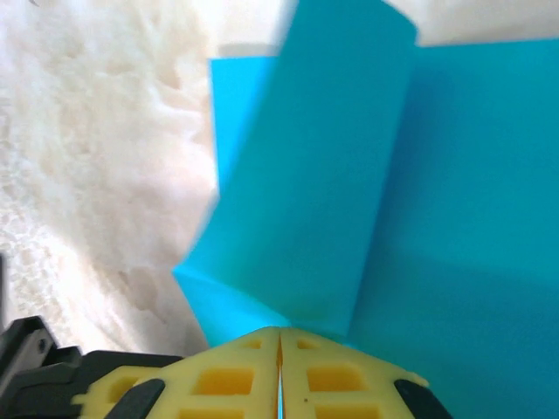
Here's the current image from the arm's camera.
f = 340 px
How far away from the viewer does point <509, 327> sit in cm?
6.7 centimeters

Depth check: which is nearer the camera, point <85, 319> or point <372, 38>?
point <372, 38>

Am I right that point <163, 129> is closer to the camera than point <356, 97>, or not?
no

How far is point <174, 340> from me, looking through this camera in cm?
16.3 centimeters

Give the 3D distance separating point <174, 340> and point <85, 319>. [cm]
12.8 centimeters

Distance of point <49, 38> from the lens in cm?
16.5 centimeters

